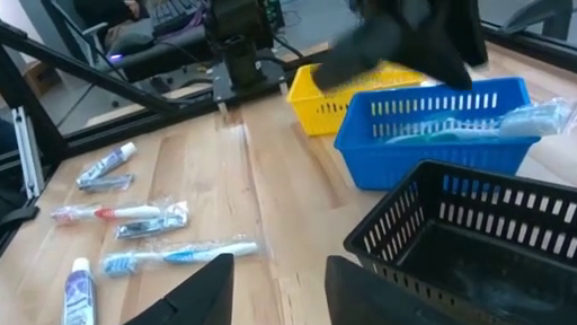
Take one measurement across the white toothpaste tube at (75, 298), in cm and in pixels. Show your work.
True size: about 2.8 cm
Edge pixels: (64, 298), (94, 298)
Apparent size = 94 - 64 = 30 px
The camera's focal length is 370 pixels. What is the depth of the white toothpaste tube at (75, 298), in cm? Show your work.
Depth = focal length * true size / apparent size = 370 * 2.8 / 30 = 34.5 cm
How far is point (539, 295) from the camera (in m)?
0.229
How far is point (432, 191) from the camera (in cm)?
28.4
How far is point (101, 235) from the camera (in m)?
0.429
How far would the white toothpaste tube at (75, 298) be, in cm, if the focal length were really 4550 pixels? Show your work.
Depth = focal length * true size / apparent size = 4550 * 2.8 / 30 = 424.7 cm
